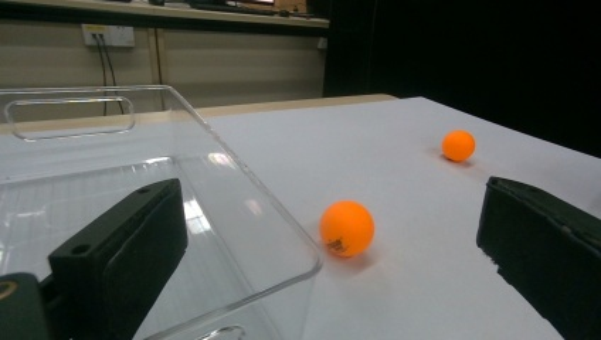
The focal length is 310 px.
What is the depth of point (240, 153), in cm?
35.3
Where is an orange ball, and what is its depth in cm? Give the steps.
Pixel: (347, 221)
Endpoints: (347, 201), (347, 255)
Span in the image = 255 - 201 = 54 px
Actual span ≈ 3.7 cm
Depth = focal length · actual span / span in the image = 310 · 3.7 / 54 = 21.2 cm
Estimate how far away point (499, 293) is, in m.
0.213
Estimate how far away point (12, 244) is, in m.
0.204
